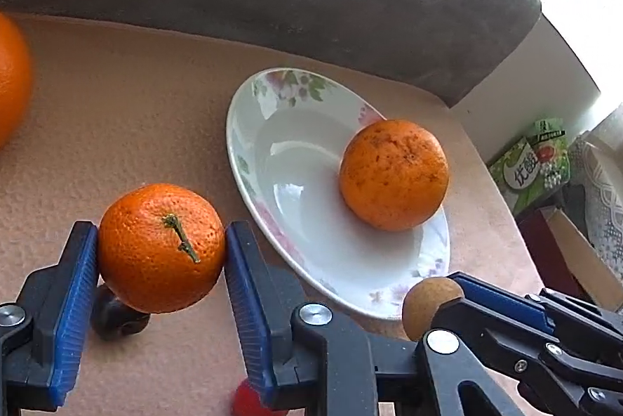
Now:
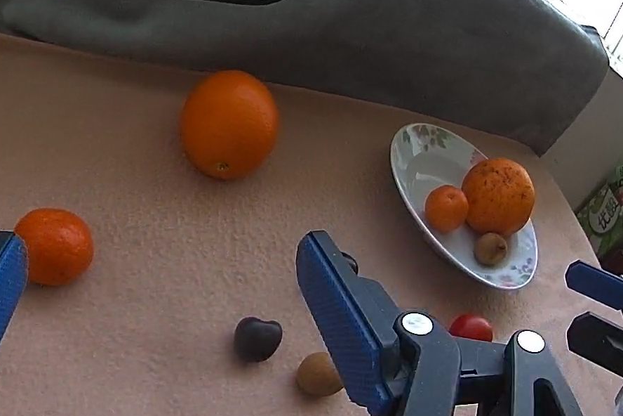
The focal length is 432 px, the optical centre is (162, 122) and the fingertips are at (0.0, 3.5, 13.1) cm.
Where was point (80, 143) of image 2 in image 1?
out of view
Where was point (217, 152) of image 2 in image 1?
out of view
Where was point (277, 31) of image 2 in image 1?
out of view
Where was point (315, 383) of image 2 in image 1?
out of view
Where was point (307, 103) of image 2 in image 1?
[110, 42]
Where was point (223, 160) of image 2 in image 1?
out of view
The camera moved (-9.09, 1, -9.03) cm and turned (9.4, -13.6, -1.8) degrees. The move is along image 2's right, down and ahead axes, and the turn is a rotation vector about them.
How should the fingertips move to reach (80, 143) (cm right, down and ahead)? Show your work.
Match in image 1: out of view, so can't triangulate
Depth by eye ≈ 27.6 cm
Right of the camera = (x - centre x) × depth / focal length = (80 - 162) × 27.6 / 432 = -5.2 cm
Down from the camera = (y - centre y) × depth / focal length = (143 - 122) × 27.6 / 432 = 1.3 cm
From the fingertips = (right, down, depth) - fingertips = (-5.2, 1.3, 27.6) - (0.0, 3.5, 13.1) = (-5.2, -2.2, 14.5) cm
Would closing now pinch that exact spot? no
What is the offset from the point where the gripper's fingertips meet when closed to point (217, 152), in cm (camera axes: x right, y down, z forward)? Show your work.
Match in image 1: out of view, so can't triangulate
Depth by eye ≈ 26.0 cm
Right of the camera = (x - centre x) × depth / focal length = (217 - 162) × 26.0 / 432 = 3.3 cm
Down from the camera = (y - centre y) × depth / focal length = (152 - 122) × 26.0 / 432 = 1.8 cm
From the fingertips = (right, down, depth) - fingertips = (3.3, 1.8, 26.0) - (0.0, 3.5, 13.1) = (3.3, -1.7, 12.9) cm
Would closing now pinch that exact spot? no
